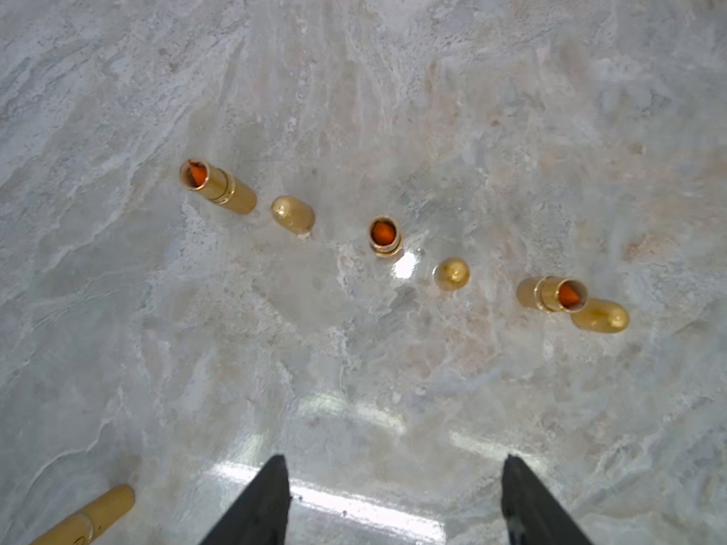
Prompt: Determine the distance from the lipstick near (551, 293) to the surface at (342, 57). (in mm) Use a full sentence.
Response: The direct distance between the lipstick near (551, 293) and the surface at (342, 57) works out to 200 mm.

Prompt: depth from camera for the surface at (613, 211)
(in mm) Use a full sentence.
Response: The depth at the surface at (613, 211) is 228 mm.

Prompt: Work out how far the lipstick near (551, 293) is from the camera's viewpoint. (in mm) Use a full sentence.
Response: The lipstick near (551, 293) appears at a camera distance of 181 mm.

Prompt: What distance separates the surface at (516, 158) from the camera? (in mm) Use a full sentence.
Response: Relative to the camera, the surface at (516, 158) sits at a depth of 237 mm.

